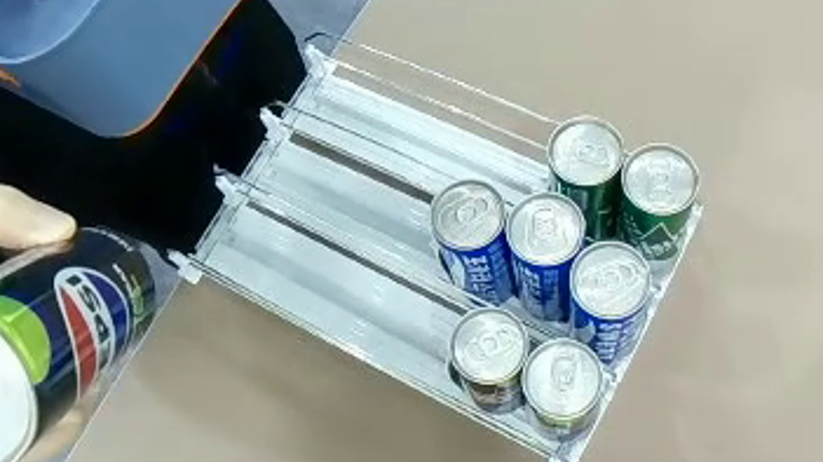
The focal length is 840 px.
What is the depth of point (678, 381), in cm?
61.8
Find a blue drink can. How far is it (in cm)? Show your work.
Pixel: (545, 233)
Edge pixels: (513, 251), (573, 261)
Size in the image = √((573 − 513)² + (261 − 251)²) = 61 px
Real size ≈ 3.9 cm
Distance = focal length × real size / size in the image = 840 × 3.9 / 61 = 53.7 cm
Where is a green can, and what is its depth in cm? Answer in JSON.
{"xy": [660, 181], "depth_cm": 52.7}
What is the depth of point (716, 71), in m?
0.690
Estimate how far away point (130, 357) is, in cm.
74.4
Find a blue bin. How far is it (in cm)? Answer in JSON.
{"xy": [101, 45], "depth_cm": 42.0}
